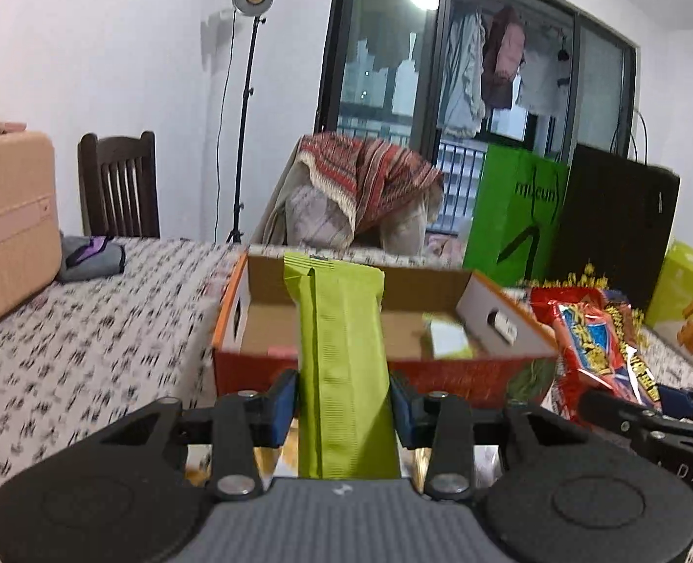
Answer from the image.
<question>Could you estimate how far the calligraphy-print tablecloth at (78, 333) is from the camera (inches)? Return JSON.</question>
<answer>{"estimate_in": 13.3}</answer>
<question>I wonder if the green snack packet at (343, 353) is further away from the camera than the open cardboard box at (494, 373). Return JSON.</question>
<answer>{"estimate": false}</answer>
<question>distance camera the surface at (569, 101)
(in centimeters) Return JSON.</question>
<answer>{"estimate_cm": 200.9}</answer>
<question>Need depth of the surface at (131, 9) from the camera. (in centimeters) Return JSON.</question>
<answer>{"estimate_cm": 69.1}</answer>
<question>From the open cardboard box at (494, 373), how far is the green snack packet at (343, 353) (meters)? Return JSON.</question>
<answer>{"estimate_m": 0.211}</answer>
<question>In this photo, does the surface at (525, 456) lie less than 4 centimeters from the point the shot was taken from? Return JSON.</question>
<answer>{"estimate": false}</answer>
